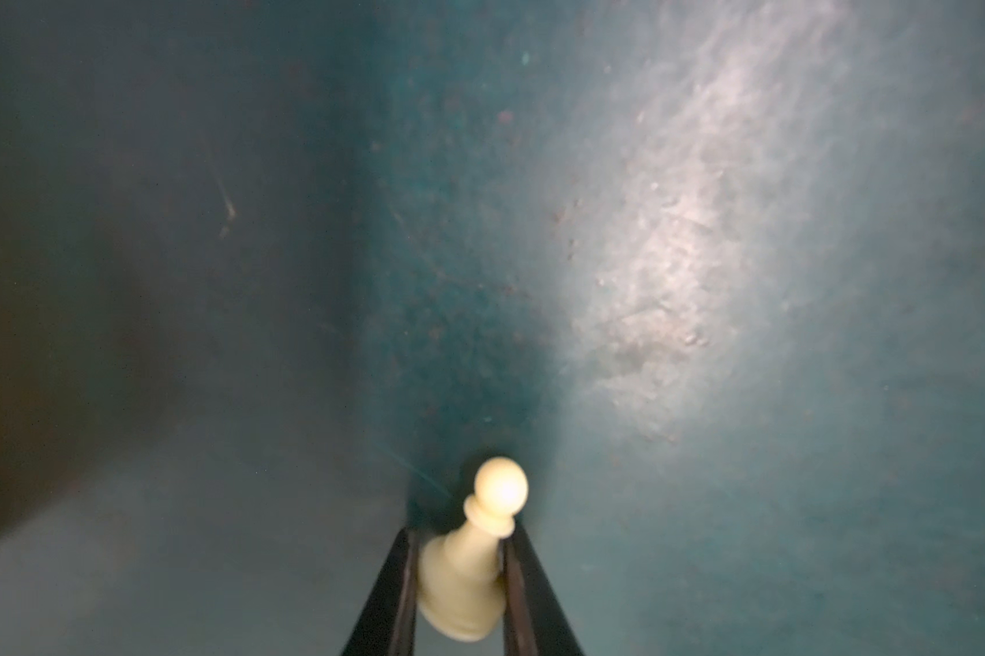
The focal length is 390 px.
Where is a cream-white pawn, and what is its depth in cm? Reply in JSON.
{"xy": [461, 592], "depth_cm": 8.5}
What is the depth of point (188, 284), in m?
0.075
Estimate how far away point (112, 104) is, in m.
0.064
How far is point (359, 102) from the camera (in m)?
0.062
